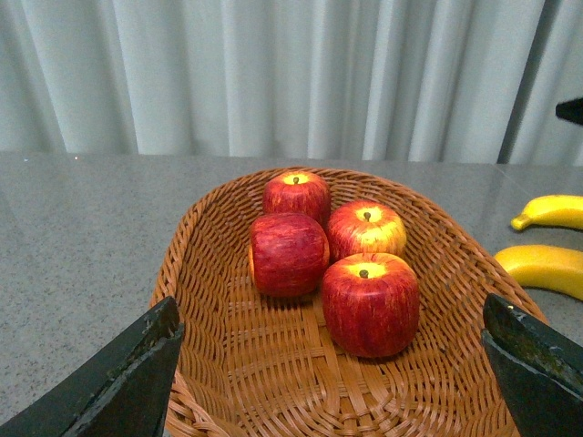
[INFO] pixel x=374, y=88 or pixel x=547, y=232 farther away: pixel x=374, y=88
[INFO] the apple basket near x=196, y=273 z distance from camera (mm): 281
